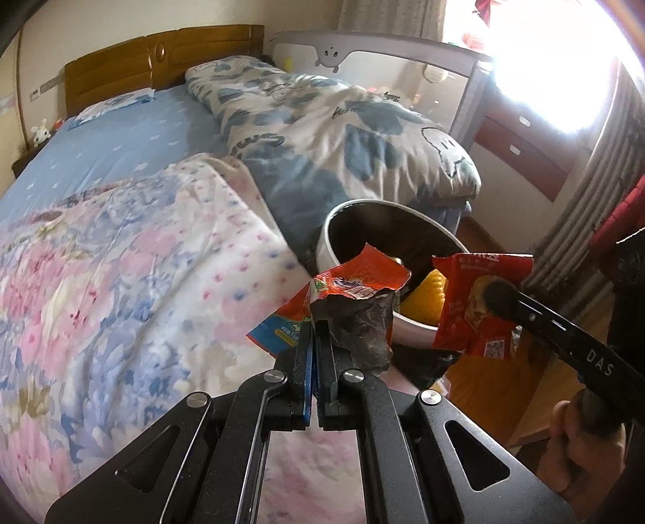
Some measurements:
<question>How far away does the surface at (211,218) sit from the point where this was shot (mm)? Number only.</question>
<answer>275</answer>
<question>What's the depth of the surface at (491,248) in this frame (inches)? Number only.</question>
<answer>51.3</answer>
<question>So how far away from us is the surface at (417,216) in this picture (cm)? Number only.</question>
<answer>31.7</answer>
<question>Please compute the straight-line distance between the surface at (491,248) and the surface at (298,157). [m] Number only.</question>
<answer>1.517</answer>
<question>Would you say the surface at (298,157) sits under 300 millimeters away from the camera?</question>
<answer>no</answer>
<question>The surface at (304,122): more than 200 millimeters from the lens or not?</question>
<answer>yes</answer>
